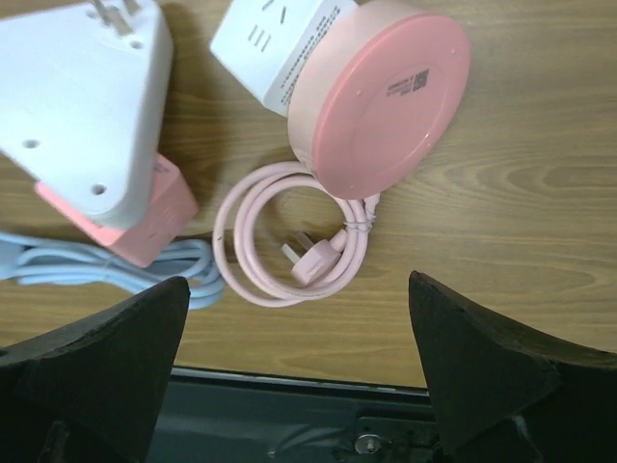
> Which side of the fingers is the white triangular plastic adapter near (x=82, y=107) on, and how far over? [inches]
4.7 inches left
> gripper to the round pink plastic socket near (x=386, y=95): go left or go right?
right
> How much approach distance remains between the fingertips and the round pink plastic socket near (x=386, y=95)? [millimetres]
approx. 91 millimetres
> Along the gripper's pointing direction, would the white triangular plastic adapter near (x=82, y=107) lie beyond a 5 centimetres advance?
yes
